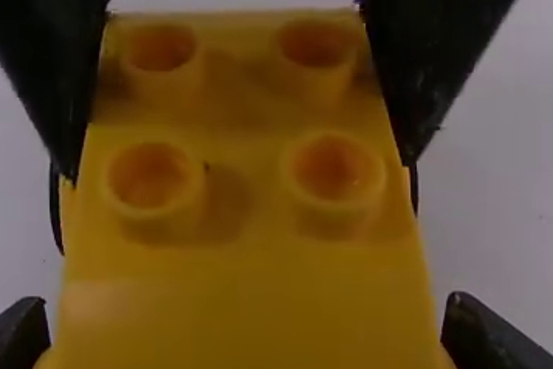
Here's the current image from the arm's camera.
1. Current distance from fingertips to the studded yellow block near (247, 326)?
Around 4.2 cm to the studded yellow block near (247, 326).
